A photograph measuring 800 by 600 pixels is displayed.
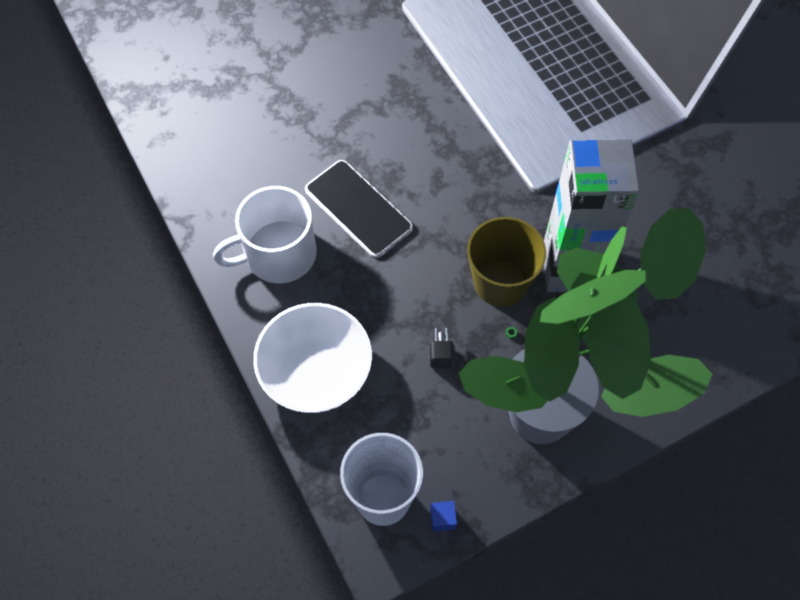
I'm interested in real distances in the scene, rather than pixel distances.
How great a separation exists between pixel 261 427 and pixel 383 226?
2.420 feet

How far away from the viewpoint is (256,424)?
6.127 ft

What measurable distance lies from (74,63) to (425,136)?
4.067 ft

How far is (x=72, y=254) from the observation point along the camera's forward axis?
79.81 inches

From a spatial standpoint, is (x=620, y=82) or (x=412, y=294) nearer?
(x=412, y=294)

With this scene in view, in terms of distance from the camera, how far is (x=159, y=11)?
4.644 feet

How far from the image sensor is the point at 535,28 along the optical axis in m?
1.384

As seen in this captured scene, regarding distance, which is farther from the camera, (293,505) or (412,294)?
(293,505)

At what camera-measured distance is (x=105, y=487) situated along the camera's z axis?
1.815 metres

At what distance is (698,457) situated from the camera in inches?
72.33

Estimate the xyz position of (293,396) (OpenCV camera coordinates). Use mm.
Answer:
(-123, 112, 1152)

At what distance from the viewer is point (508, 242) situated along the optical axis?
1.203 meters

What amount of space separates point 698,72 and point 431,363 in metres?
0.515

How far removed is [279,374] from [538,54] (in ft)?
1.883

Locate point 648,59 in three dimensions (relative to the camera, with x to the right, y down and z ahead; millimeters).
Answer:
(336, -325, 1343)

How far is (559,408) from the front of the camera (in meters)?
1.057

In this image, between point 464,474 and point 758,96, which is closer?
point 464,474

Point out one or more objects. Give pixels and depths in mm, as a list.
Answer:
- cup [381,477]: 1114 mm
